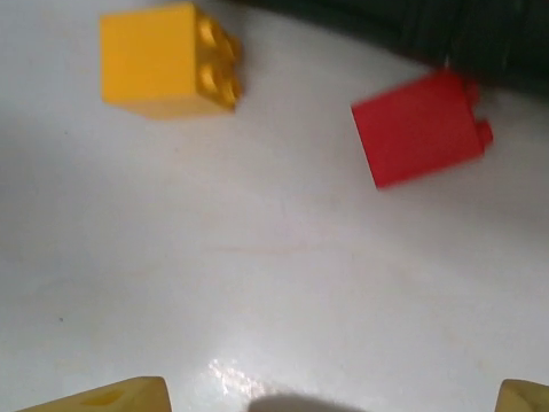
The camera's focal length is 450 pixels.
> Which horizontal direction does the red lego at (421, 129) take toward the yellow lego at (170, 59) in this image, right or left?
left
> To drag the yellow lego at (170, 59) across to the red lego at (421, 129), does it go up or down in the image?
down
